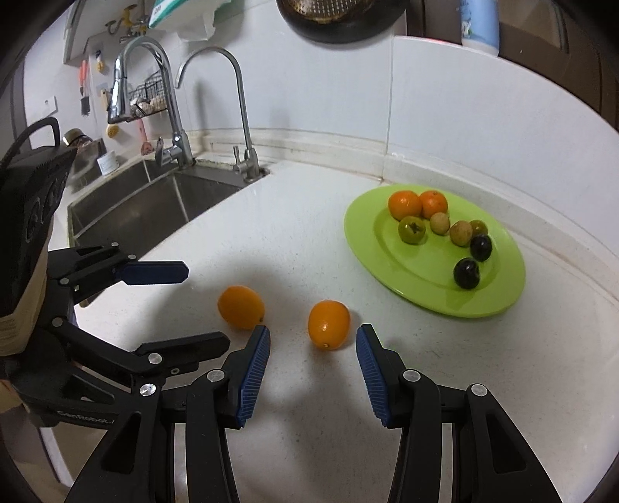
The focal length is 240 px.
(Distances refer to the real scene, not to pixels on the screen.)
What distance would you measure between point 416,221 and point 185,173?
0.53 m

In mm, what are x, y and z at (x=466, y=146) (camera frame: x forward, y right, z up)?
(257, 220, 173)

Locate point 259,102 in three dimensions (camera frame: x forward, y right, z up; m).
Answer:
(0.403, -0.112, 0.342)

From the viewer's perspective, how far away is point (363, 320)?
18.3 centimetres

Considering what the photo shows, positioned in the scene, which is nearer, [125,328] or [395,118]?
[125,328]

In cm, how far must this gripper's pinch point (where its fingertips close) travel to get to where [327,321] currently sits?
2.7

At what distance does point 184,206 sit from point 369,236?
31.7 centimetres

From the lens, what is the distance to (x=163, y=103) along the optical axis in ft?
1.65

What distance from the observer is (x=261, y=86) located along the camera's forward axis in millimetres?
373

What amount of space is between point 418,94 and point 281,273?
310 mm

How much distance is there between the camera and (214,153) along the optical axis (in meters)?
0.54

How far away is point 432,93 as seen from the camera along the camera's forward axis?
0.24 m

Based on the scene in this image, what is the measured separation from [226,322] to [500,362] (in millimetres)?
235

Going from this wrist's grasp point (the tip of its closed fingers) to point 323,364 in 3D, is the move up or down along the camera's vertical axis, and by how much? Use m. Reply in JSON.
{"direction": "down", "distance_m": 0.033}

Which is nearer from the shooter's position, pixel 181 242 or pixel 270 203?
pixel 181 242

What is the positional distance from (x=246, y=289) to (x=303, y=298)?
0.167ft

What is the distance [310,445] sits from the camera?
117 mm

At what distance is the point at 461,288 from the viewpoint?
19.0 cm

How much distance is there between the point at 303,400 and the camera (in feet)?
0.46

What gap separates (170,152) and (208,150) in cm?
12.3

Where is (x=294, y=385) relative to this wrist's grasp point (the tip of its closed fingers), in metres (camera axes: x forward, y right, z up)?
(0.019, -0.013, -0.045)

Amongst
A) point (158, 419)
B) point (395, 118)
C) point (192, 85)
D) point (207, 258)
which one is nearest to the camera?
point (158, 419)

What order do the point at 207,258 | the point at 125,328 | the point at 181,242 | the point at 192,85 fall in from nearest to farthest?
1. the point at 125,328
2. the point at 207,258
3. the point at 181,242
4. the point at 192,85

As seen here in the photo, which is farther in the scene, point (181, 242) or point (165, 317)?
point (181, 242)

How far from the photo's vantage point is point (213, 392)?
6.7 centimetres

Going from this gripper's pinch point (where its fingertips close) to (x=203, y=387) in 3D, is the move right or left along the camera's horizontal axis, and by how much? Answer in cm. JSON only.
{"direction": "left", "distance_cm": 3.8}

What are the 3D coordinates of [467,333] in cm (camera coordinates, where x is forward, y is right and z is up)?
(16.6, 13.0, -5.7)
